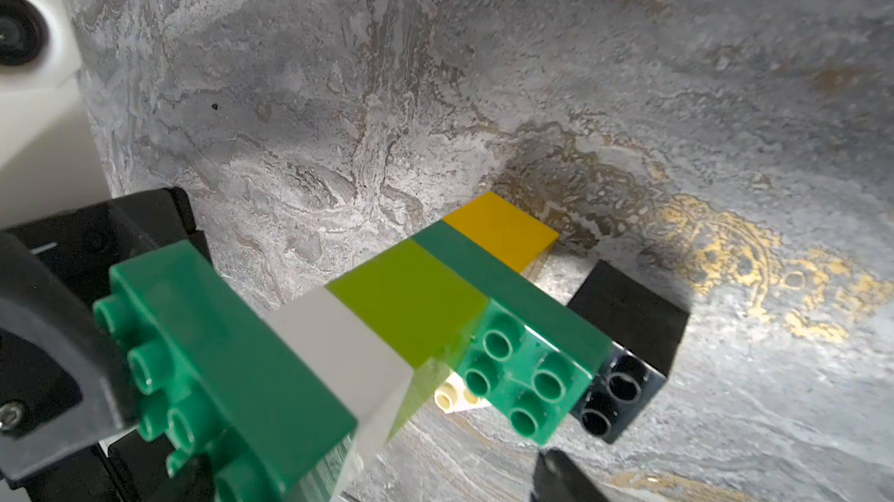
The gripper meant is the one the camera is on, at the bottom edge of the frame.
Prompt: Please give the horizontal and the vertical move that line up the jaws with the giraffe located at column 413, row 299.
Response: Right by 0.8 cm, then up by 1.4 cm

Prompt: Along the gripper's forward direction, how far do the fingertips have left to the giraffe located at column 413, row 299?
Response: 3.9 cm

